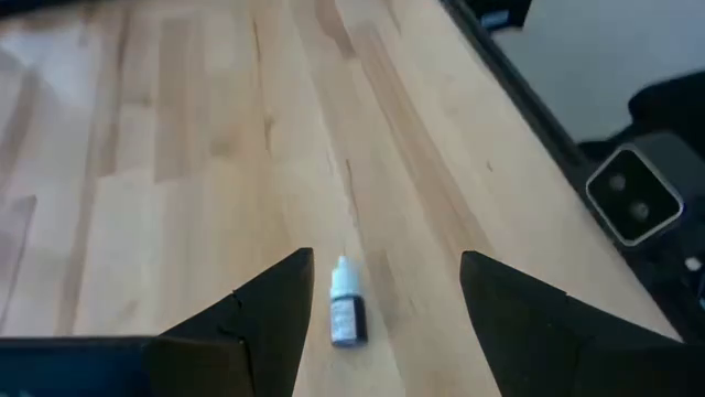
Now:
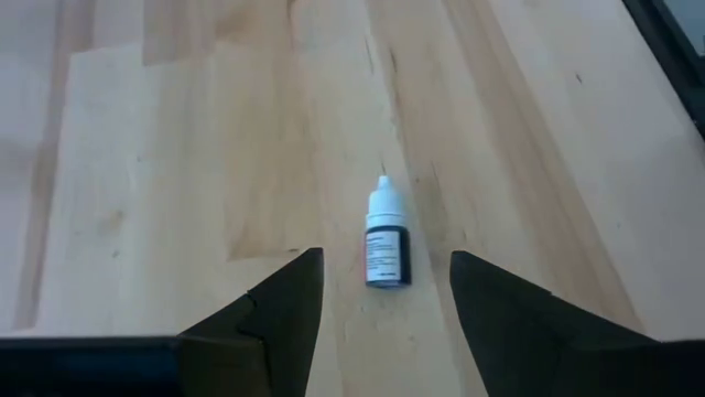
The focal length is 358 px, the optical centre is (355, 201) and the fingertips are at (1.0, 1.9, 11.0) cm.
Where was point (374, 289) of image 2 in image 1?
[339, 348]
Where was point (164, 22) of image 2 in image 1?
[171, 147]
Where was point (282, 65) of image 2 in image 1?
[263, 175]
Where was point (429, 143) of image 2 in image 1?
[378, 228]
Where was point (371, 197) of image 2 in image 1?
[333, 274]
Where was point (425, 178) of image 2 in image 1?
[377, 255]
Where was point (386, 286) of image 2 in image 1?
[347, 344]
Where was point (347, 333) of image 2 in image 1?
[320, 387]
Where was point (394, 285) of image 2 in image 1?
[354, 343]
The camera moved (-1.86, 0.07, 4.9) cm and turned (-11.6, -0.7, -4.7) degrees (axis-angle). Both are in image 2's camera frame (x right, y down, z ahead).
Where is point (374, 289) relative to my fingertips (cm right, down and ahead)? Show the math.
In image 1: (339, 348)
Lens distortion: small
With the camera's turn undone = (339, 348) rotated by (11.6, 0.7, 4.7) degrees = (336, 267)
Parallax in x = 336 - 374 = -38 px
Pixels from centre = 336 - 355 = -19 px
Depth = (focal length × move right - pixels from centre × move ahead) / parallax = (358 × (-1.86) - (-19) × 4.9) / (-38) = (-665.88 - (-93.1)) / (-38) = -572.78 / (-38) = 15.1 cm
Right of the camera = (x - centre x) × depth / focal length = (374 - 355) × 15.1 / 358 = 0.8 cm
Down from the camera = (y - centre y) × depth / focal length = (289 - 201) × 15.1 / 358 = 3.7 cm
From the fingertips = (right, down, depth) - fingertips = (0.8, 3.7, 15.1) - (1.0, 1.9, 11.0) = (-0.2, 1.8, 4.1) cm
Between the fingers? no
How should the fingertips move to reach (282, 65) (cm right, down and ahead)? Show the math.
In image 1: (263, 175)
Lens distortion: small
With the camera's turn undone = (263, 175) rotated by (11.6, 0.7, 4.7) degrees = (270, 93)
Parallax in y = 93 - 65 = 28 px
Pixels from centre = 93 - 201 = -108 px
Depth = (focal length × move down - pixels from centre × move ahead) / parallax = (358 × 0.07 - (-108) × 4.9) / 28 = (25.06 - (-529.2)) / 28 = 554.26 / 28 = 19.8 cm
Right of the camera = (x - centre x) × depth / focal length = (282 - 355) × 19.8 / 358 = -4.0 cm
Down from the camera = (y - centre y) × depth / focal length = (65 - 201) × 19.8 / 358 = -7.5 cm
From the fingertips = (right, down, depth) - fingertips = (-4.0, -7.5, 19.8) - (1.0, 1.9, 11.0) = (-5.0, -9.4, 8.8) cm
Between the fingers? no
